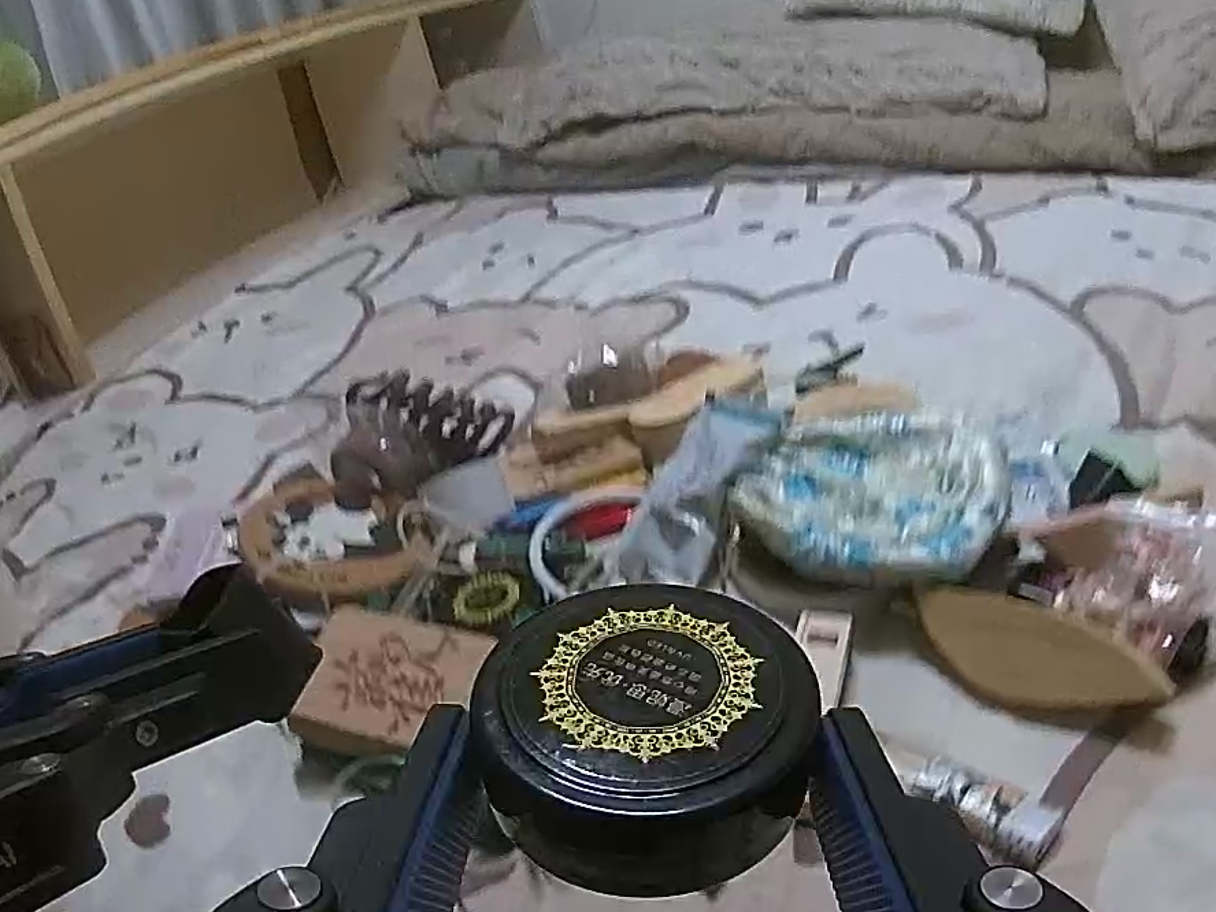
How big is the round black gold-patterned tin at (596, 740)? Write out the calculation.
True size ≈ 4.4 cm
Opposite edges: (471, 740), (814, 740)
Size in the image = 814 - 471 = 343 px
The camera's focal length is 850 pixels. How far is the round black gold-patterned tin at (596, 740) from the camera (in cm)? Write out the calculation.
Distance = focal length * true size / size in the image = 850 * 4.4 / 343 = 10.9 cm
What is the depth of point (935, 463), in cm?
32.0
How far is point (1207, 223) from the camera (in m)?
0.578
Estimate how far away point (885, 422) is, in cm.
34.2
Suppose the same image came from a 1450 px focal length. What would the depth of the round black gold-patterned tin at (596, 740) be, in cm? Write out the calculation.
Distance = focal length * true size / size in the image = 1450 * 4.4 / 343 = 18.6 cm
